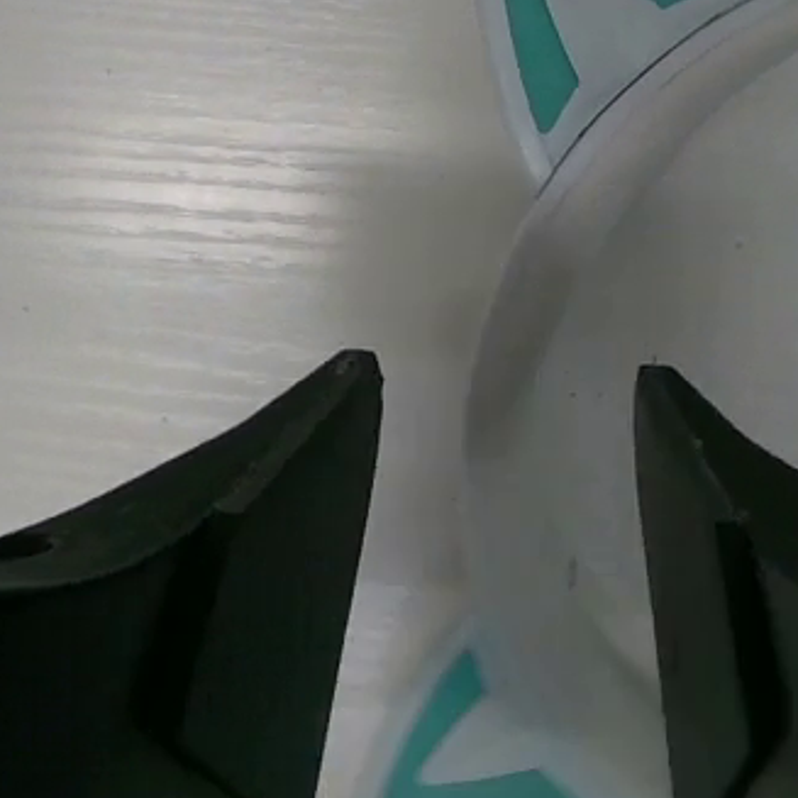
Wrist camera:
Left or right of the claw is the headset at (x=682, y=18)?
Should be right.
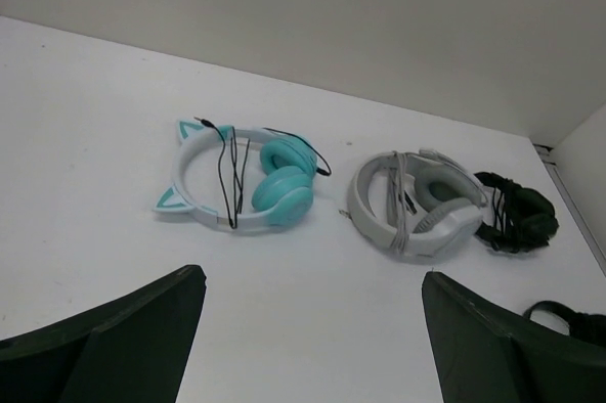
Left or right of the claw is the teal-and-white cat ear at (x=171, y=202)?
Should be left.
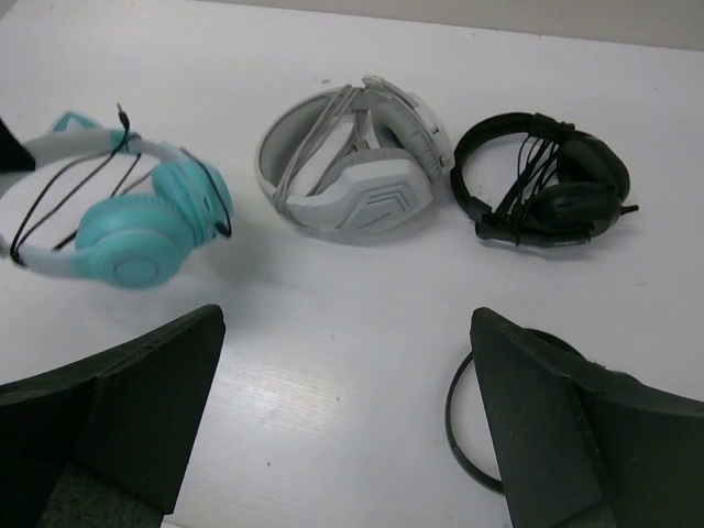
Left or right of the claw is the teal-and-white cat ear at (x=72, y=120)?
Should be left.
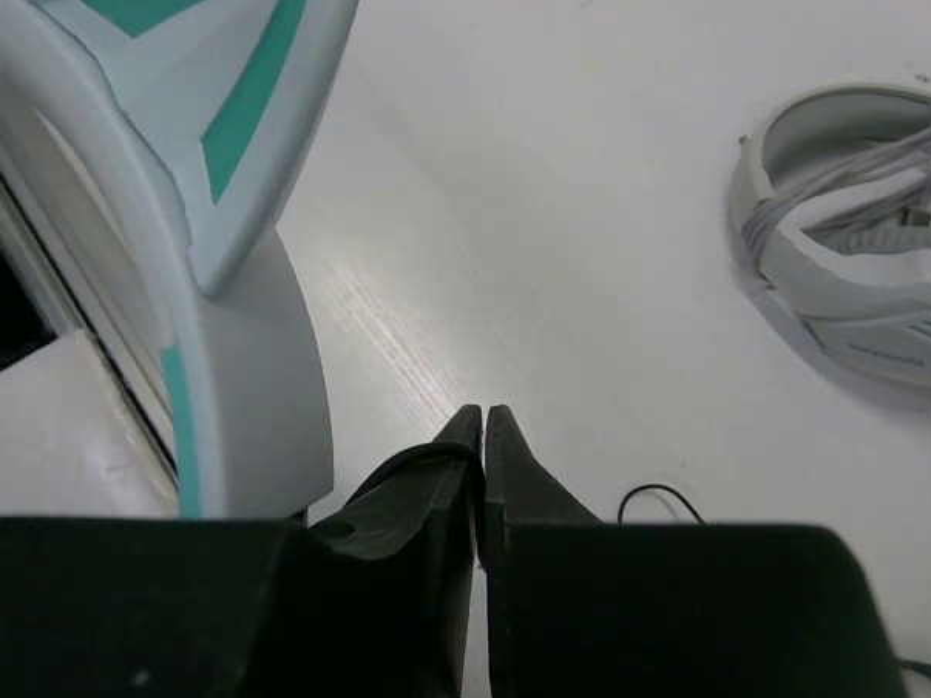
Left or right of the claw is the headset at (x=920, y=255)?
Should be right.
